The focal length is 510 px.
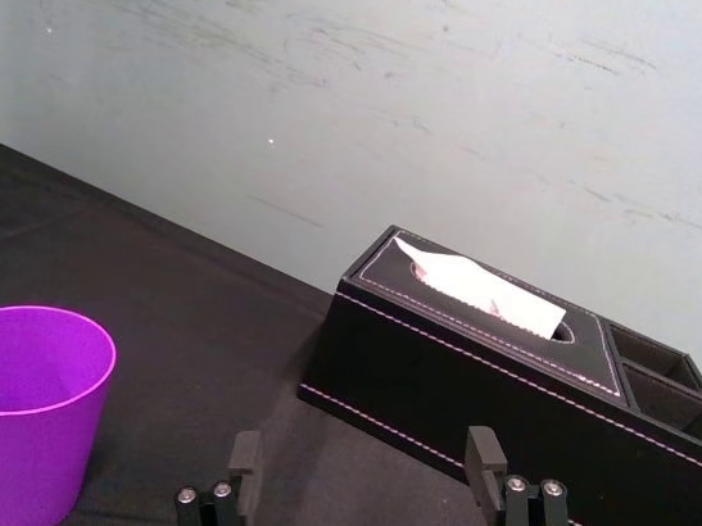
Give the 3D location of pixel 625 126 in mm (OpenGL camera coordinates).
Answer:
(309, 154, -584)

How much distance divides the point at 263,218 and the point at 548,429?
567mm

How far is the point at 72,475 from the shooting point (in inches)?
7.69

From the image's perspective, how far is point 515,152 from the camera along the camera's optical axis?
0.63 metres

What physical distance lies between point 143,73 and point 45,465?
70.6cm

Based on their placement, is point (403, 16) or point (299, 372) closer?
point (299, 372)

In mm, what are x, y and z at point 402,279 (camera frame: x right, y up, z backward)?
(32, -10, -320)

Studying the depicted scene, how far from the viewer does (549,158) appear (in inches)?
24.36

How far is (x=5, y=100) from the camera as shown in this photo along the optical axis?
2.779ft

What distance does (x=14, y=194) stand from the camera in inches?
17.44

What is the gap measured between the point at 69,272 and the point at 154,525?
0.724 ft

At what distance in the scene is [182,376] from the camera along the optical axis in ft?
1.04

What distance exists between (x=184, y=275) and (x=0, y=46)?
27.21 inches

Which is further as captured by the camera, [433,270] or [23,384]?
[433,270]

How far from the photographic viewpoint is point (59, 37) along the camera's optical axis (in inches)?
30.53

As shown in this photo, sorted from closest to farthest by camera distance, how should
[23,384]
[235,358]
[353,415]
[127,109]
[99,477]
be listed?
[23,384]
[99,477]
[353,415]
[235,358]
[127,109]

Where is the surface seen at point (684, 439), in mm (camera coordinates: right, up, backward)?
(173, -92, -263)

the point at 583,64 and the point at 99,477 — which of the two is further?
the point at 583,64

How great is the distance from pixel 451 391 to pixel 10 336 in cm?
22.6

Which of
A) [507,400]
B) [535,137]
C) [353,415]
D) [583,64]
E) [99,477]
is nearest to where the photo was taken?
[99,477]

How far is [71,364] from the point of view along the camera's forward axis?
0.715 ft

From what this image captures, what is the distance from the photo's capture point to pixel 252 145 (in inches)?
28.99

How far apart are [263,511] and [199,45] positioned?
0.65 meters
